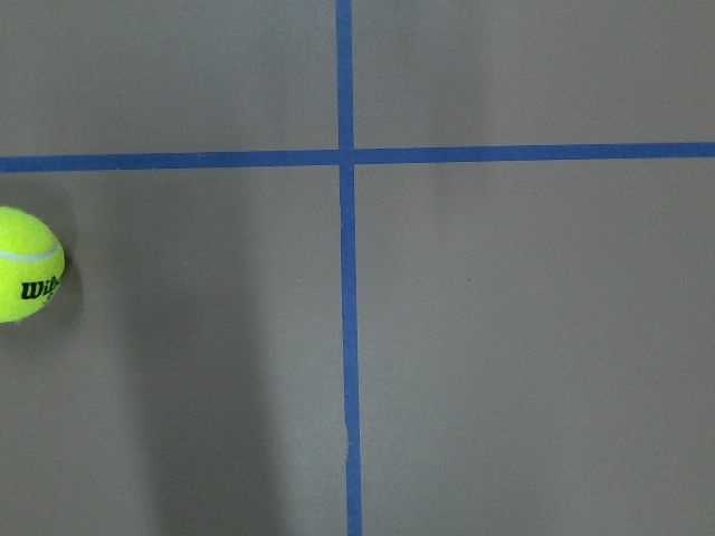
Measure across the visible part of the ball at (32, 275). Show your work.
Actual size ≈ 5.7 cm
Opposite edges: (32, 216), (32, 314)
Size in the image = 314 − 216 = 98 px
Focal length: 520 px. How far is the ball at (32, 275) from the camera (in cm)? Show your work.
Distance from the camera = focal length × actual size ÷ size in the image = 520 × 5.7 ÷ 98 = 30.2 cm
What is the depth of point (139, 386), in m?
0.347
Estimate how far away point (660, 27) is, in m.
0.339
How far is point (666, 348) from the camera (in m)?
0.357
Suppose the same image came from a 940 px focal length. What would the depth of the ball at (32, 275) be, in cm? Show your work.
Distance from the camera = focal length × actual size ÷ size in the image = 940 × 5.7 ÷ 98 = 54.7 cm
